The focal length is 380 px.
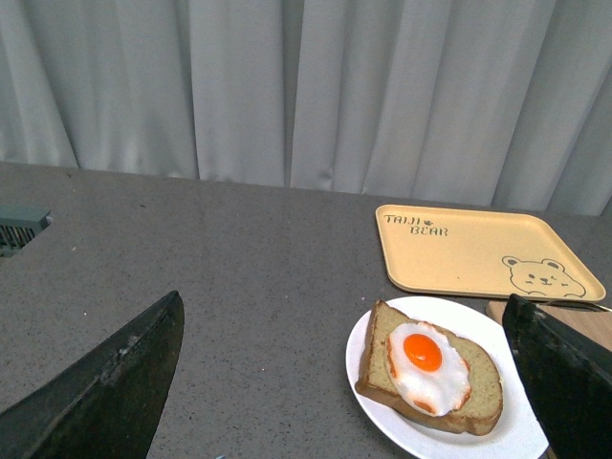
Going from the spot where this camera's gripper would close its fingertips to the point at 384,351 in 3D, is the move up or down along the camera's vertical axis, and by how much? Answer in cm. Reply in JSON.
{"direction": "down", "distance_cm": 9.4}

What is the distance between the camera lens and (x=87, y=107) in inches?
28.30

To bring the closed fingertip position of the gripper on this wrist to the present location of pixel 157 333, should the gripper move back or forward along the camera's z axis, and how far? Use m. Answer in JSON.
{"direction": "back", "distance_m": 0.020}

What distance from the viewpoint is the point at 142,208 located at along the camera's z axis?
2.179 ft

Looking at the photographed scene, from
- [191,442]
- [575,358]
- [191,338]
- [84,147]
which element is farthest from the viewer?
[84,147]

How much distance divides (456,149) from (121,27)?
0.598 m

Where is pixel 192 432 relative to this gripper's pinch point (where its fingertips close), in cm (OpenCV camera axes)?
(-11.2, 16.0, 24.0)

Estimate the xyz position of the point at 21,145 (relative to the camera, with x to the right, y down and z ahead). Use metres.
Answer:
(-0.575, -0.180, 0.765)

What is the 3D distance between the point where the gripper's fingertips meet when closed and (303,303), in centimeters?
39.5

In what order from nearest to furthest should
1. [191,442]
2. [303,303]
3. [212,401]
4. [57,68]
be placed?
[191,442], [212,401], [303,303], [57,68]

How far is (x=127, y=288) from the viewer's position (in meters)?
0.496

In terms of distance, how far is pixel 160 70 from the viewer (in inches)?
25.56

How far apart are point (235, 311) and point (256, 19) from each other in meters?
0.448

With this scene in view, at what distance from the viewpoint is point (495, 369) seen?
36.4 centimetres

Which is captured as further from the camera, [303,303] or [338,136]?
[338,136]

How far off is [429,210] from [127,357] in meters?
0.695

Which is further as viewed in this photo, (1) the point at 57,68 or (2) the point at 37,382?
(1) the point at 57,68

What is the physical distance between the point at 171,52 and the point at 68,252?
36.4cm

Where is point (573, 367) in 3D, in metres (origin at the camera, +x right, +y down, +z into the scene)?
(0.053, 0.026, 0.075)

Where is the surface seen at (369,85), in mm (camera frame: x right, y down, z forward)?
(108, -253, 644)

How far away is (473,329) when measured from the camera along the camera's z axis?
44.4cm

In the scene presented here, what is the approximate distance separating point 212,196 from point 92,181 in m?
0.248

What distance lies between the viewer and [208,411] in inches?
14.13

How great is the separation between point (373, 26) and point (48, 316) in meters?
0.607

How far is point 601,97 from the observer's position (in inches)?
25.17

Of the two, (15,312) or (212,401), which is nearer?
(212,401)

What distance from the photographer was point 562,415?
7.8 centimetres
